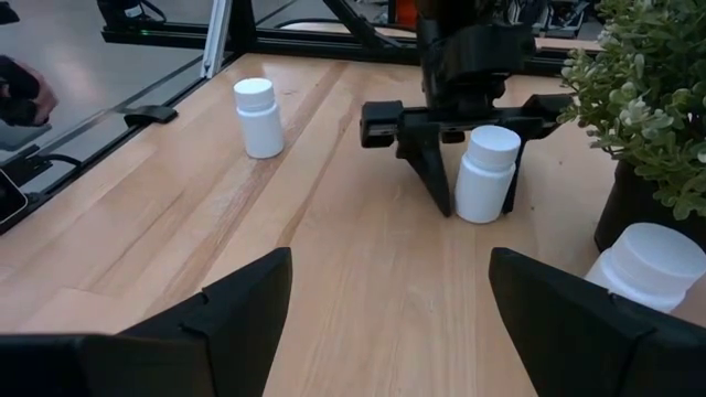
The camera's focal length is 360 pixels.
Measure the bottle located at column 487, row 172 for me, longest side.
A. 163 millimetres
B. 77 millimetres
B

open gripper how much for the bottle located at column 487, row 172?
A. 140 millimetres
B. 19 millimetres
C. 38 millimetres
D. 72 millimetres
C

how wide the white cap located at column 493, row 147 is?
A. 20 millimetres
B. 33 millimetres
B

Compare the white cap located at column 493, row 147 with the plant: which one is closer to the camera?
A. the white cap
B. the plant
B

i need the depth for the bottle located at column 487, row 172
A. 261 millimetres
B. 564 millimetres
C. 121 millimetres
A

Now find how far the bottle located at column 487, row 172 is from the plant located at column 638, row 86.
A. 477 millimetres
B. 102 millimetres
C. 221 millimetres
B

